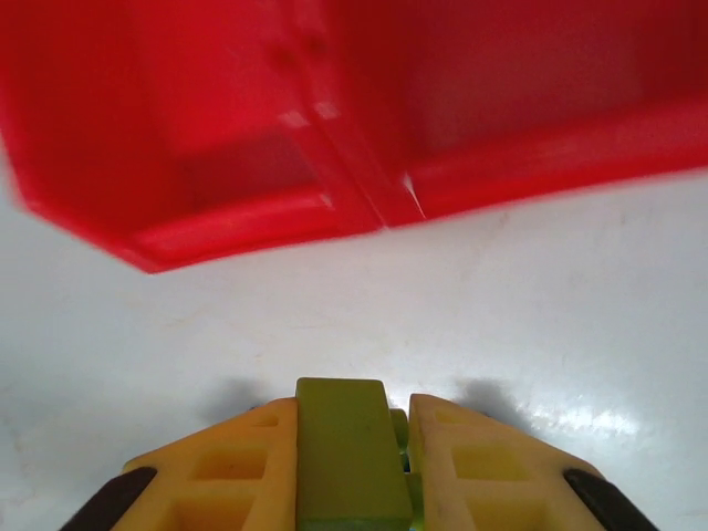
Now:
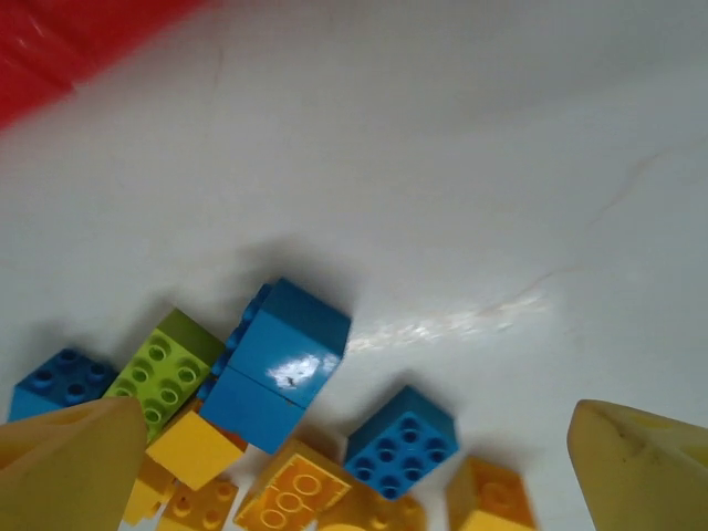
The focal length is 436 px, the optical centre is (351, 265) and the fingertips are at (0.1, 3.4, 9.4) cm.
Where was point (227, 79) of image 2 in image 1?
[502, 239]
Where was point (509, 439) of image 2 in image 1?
out of view
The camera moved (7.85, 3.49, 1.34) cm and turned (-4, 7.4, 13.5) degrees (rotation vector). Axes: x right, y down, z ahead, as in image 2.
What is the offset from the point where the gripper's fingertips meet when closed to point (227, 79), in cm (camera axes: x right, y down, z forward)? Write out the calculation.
In image 1: (502, 239)
Lens distortion: small
With the camera's turn undone = (502, 239) rotated by (4, -7.4, -13.5) degrees = (429, 183)
Parallax in x = 429 - 227 = 202 px
Pixels from centre = 429 - 351 = 78 px
Depth = (focal length * move right - pixels from centre * move ahead) / parallax = (436 * 7.85 - 78 * 1.34) / 202 = (3422.6 - 104.52) / 202 = 3318.08 / 202 = 16.4 cm
Right of the camera = (x - centre x) * depth / focal length = (227 - 351) * 16.4 / 436 = -4.7 cm
Down from the camera = (y - centre y) * depth / focal length = (79 - 265) * 16.4 / 436 = -7.0 cm
From the fingertips = (right, down, depth) - fingertips = (-4.7, -7.0, 16.4) - (0.1, 3.4, 9.4) = (-4.8, -10.4, 7.0) cm
Would closing now pinch that exact spot? no
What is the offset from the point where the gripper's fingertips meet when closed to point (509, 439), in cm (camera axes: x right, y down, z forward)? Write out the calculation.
In image 1: out of view, so can't triangulate
Estimated depth: about 21.4 cm
Right of the camera = (x - centre x) * depth / focal length = (509 - 351) * 21.4 / 436 = 7.8 cm
Down from the camera = (y - centre y) * depth / focal length = (439 - 265) * 21.4 / 436 = 8.5 cm
From the fingertips = (right, down, depth) - fingertips = (7.8, 8.5, 21.4) - (0.1, 3.4, 9.4) = (7.7, 5.1, 12.0) cm
Would closing now pinch that exact spot? no
